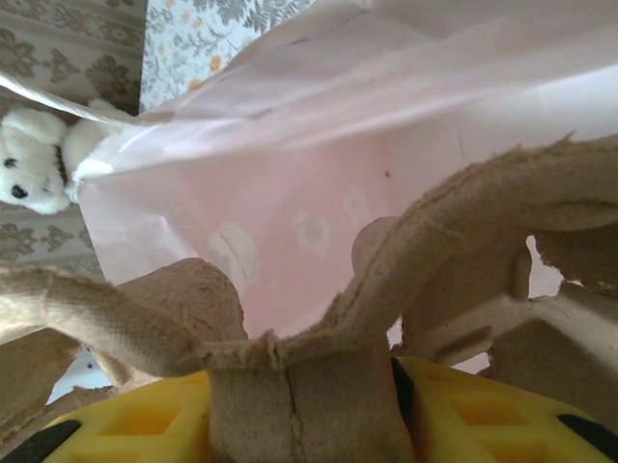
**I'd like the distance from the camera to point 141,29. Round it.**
64 centimeters

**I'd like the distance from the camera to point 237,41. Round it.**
46 centimeters

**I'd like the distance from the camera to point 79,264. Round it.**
70 centimeters

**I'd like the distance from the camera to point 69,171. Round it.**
54 centimeters

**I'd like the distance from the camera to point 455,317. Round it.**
10 centimeters

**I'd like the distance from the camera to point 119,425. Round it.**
6 centimeters

